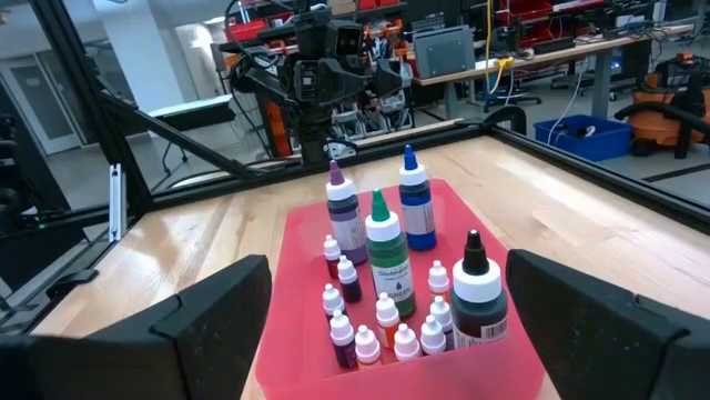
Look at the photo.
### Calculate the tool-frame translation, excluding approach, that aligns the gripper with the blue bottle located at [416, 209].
5.4 centimeters right, 8.9 centimeters down

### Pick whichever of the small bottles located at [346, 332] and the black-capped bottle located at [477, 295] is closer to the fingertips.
the black-capped bottle

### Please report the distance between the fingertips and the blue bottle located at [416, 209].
about 28.7 centimeters

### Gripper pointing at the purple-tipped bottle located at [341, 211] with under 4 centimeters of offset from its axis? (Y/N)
N

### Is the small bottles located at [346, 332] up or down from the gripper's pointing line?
down

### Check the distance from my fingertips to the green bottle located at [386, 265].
about 18.8 centimeters

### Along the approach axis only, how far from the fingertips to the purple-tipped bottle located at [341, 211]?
about 25.8 centimeters

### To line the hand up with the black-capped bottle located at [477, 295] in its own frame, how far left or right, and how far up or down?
5.7 centimeters right, 6.4 centimeters down

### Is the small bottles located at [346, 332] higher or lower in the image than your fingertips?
lower

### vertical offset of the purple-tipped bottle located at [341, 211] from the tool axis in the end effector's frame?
8.8 centimeters down

